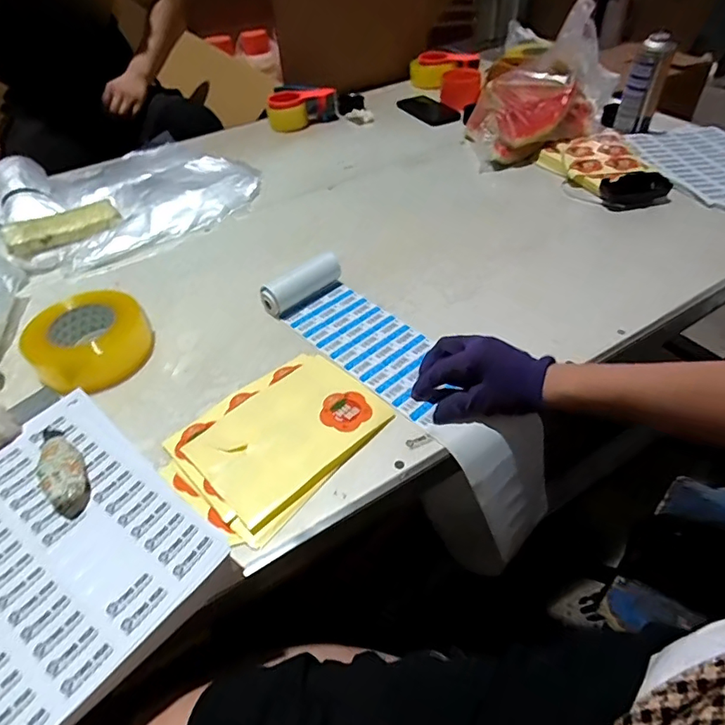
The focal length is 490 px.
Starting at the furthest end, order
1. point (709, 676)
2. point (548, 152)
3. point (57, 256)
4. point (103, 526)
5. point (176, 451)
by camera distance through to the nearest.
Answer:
1. point (548, 152)
2. point (57, 256)
3. point (176, 451)
4. point (103, 526)
5. point (709, 676)

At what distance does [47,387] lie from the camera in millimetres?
584

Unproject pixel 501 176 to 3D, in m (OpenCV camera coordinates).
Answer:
(0.254, -0.340, 0.904)

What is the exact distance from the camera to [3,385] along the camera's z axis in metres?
0.60

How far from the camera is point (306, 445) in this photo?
49.6cm

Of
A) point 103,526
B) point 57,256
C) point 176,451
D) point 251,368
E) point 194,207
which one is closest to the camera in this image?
point 103,526

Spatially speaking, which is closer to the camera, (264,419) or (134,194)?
(264,419)

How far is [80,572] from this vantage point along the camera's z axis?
1.291ft

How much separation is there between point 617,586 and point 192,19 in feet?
6.83

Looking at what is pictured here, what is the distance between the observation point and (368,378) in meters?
0.57

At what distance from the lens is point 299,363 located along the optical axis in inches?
23.11

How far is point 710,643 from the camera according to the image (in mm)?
362

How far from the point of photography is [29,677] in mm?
342

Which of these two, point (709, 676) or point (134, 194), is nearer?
point (709, 676)

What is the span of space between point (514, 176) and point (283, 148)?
47.1 centimetres

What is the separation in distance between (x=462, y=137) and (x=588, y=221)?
13.86 inches

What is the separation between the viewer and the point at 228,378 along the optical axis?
58.5 centimetres

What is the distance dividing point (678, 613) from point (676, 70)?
2.38m

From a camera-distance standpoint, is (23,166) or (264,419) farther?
(23,166)

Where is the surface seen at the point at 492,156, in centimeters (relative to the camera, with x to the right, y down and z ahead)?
(24.2, -38.3, 92.2)

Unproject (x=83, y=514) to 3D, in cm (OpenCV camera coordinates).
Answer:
(-24.3, 13.2, 42.9)

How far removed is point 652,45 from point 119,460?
3.754 feet

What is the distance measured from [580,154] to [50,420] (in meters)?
0.93
